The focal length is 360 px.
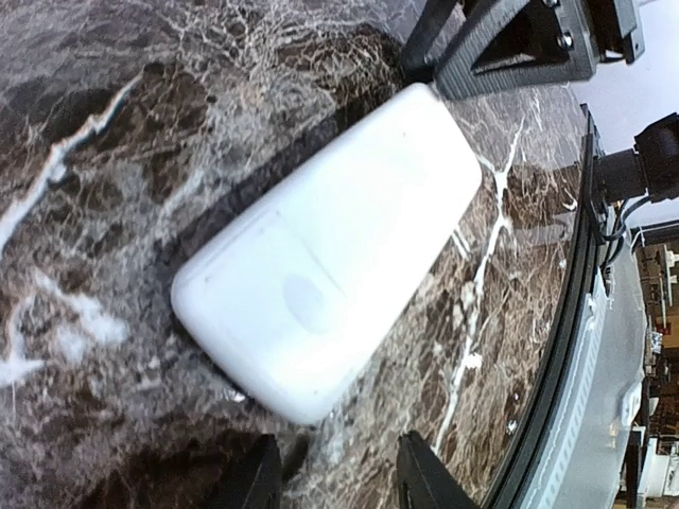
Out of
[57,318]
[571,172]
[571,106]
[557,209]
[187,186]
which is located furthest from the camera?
[571,106]

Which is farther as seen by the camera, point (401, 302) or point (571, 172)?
point (571, 172)

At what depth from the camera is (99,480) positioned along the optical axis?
0.066 metres

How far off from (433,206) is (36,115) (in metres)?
0.128

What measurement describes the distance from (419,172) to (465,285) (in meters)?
0.067

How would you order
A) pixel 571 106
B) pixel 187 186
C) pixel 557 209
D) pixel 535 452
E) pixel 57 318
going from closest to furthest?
pixel 57 318, pixel 187 186, pixel 535 452, pixel 557 209, pixel 571 106

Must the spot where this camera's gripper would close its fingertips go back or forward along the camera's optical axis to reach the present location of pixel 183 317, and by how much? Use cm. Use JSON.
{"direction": "back", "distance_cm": 1.8}

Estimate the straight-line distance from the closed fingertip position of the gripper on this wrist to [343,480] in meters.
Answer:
0.028

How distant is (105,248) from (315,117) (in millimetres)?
83

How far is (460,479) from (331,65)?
195 millimetres

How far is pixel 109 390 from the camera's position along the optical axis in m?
0.074

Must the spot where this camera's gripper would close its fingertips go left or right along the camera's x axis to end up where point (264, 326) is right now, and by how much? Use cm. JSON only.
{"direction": "left", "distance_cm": 1.8}

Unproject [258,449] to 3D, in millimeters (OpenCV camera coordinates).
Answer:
(-18, 48, 82)

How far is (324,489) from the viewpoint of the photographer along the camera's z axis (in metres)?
0.104

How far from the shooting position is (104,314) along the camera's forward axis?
7.6 centimetres

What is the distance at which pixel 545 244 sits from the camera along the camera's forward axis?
0.772 feet

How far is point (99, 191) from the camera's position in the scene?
0.079 m

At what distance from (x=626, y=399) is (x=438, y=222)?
49.2 centimetres

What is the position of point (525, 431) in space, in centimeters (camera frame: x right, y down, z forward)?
(12.4, 11.1, 19.0)

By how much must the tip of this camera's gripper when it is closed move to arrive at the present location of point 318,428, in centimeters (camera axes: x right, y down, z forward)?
(-0.6, 0.1, 1.4)

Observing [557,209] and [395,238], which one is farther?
[557,209]

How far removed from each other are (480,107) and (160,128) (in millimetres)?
191

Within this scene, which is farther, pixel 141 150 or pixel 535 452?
pixel 535 452

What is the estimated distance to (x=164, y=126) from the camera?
91mm

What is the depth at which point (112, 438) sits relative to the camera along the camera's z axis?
0.234 feet

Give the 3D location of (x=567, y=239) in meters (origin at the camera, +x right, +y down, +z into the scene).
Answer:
(0.206, -0.015, 0.272)

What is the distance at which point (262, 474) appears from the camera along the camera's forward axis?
0.077 metres
